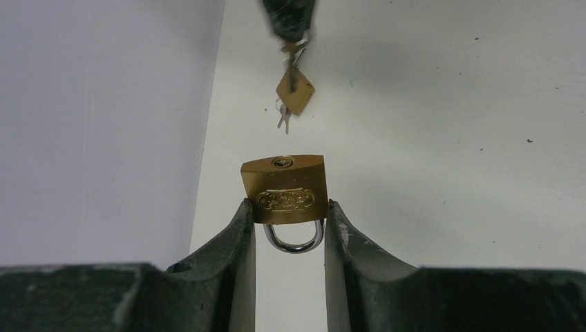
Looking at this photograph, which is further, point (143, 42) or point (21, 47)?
point (143, 42)

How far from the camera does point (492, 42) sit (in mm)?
279

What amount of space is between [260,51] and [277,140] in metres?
0.173

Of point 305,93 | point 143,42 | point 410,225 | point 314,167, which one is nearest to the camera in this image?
point 314,167

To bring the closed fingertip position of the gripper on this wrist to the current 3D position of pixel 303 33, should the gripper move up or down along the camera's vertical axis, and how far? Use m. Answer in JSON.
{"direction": "up", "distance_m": 0.071}

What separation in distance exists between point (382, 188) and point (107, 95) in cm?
55.3

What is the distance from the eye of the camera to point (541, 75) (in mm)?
254

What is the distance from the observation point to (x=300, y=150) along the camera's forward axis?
474 mm

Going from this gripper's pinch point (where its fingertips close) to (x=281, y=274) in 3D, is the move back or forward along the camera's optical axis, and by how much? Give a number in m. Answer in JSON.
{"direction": "back", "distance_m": 0.086}

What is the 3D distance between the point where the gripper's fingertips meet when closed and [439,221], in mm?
234

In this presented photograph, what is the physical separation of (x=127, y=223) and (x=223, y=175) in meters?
0.262

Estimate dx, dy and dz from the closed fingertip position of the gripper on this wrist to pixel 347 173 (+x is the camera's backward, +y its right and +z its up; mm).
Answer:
(-259, 71, 10)

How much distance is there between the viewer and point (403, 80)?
13.63 inches

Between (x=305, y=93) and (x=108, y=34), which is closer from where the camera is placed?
(x=305, y=93)

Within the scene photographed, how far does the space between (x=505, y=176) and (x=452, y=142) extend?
2.25 inches

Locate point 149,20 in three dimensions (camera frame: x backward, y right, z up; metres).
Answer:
(-0.588, -0.294, 0.291)

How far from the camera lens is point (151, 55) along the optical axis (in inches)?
24.09

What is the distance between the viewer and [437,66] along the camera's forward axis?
12.47 inches

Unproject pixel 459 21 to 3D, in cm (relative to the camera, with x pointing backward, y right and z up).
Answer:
(-30.0, 16.4, 14.7)

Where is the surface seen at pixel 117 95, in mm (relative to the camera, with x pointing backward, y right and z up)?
(-596, -361, 143)

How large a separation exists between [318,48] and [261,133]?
0.185m

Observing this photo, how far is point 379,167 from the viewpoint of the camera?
372 mm

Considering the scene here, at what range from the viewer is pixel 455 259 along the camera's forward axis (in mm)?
309

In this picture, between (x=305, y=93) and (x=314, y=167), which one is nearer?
(x=314, y=167)

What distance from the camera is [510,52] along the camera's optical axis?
26.9cm

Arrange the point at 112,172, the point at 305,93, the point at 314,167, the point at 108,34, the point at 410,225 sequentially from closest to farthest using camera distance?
the point at 314,167
the point at 410,225
the point at 305,93
the point at 108,34
the point at 112,172

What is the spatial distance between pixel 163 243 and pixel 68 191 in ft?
0.844
